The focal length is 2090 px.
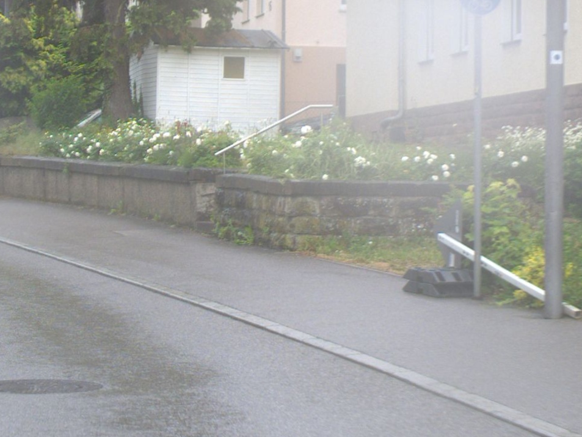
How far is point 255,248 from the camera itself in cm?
2582

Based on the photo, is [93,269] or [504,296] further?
[93,269]

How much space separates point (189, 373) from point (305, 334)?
8.14 ft

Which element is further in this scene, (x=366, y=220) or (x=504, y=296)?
(x=366, y=220)

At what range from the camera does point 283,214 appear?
2525 centimetres

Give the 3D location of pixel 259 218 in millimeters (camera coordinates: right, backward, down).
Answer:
(-394, -26204, 1)

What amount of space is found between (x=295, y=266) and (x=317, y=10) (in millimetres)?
25962

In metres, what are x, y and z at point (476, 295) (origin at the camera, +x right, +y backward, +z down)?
(1.59, -18.08, 0.66)

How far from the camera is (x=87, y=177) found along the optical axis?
3567 centimetres

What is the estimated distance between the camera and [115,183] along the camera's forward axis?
3414 cm

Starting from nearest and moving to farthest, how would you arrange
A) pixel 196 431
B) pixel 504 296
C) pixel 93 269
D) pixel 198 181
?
pixel 196 431 < pixel 504 296 < pixel 93 269 < pixel 198 181

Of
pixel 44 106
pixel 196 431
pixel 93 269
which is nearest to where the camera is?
pixel 196 431

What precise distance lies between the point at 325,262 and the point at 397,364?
393 inches

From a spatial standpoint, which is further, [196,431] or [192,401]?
[192,401]

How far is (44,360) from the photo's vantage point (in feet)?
46.2

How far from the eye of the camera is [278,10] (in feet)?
166

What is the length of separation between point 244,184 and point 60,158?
12932 millimetres

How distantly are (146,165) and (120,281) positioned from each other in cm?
1182

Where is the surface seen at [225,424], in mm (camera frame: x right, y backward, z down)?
(-348, -11059, 1076)

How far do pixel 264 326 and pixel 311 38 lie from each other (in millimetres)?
32686

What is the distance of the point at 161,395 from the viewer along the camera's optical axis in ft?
41.1

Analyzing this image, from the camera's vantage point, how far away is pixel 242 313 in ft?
58.0

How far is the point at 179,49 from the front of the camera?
3966 centimetres
